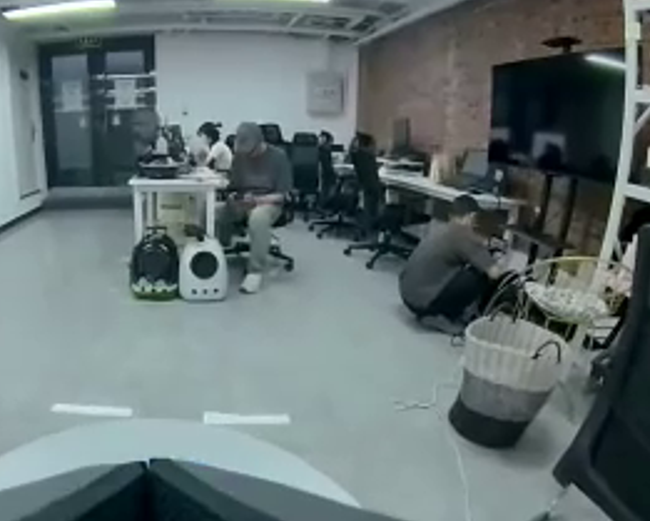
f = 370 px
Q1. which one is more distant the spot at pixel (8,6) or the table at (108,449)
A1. the spot at pixel (8,6)

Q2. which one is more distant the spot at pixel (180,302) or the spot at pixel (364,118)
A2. the spot at pixel (364,118)

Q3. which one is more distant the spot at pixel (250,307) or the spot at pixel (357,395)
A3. the spot at pixel (250,307)

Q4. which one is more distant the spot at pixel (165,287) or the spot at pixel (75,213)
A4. the spot at pixel (75,213)

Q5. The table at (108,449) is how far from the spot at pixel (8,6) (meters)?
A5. 4.39 m

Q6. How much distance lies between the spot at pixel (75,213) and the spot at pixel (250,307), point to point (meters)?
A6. 3.43 m

